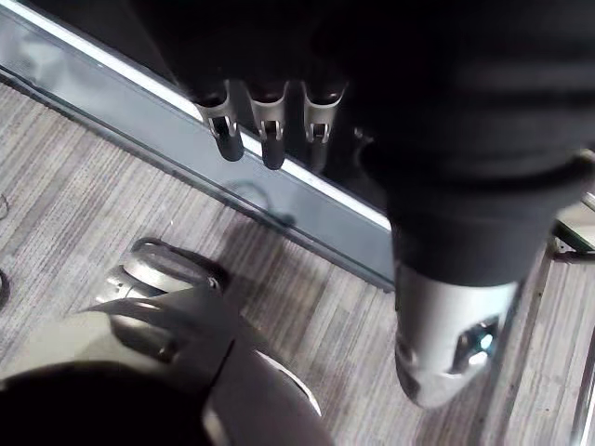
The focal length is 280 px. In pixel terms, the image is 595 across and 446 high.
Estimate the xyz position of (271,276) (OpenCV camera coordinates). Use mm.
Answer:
(-70, 92, 566)

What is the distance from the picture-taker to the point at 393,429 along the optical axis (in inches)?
23.25

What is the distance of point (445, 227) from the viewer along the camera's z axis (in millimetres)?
72

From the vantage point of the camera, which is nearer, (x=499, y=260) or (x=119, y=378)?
(x=499, y=260)

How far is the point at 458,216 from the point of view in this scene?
0.07 m

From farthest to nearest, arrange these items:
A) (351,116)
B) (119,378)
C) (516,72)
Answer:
(119,378)
(351,116)
(516,72)

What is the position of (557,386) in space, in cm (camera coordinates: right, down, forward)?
(63.5, 39.6, 70.7)

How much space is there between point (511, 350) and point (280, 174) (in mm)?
702

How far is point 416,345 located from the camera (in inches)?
3.93

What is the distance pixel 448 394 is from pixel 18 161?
2.291ft

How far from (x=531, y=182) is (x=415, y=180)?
0.078 ft

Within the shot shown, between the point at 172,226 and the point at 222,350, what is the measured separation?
1.431ft

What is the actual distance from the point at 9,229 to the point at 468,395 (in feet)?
3.16

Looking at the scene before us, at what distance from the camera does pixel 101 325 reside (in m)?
0.16

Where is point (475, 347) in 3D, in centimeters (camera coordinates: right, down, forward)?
(5.6, 3.8, 9.3)

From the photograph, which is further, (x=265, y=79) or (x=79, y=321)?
(x=79, y=321)

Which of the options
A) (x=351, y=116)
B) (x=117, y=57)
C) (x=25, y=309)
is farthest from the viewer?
(x=25, y=309)

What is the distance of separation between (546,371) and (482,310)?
0.89 m

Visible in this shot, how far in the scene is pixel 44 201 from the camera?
0.49 metres

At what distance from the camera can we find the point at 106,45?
0.40 metres

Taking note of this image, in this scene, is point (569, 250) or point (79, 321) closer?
point (79, 321)

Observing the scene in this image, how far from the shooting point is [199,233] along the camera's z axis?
21.41 inches

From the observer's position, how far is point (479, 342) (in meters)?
0.09
